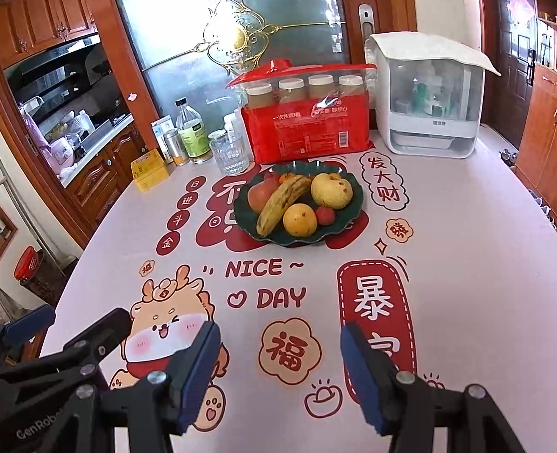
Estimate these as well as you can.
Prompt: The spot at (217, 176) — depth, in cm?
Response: 63.3 centimetres

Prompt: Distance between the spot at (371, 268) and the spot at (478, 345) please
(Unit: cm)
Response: 20.0 centimetres

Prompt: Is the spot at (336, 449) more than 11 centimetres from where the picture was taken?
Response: yep

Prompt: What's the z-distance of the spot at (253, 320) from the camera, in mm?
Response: 339 millimetres

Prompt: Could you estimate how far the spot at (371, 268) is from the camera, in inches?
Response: 14.3 inches

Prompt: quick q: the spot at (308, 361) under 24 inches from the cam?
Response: yep

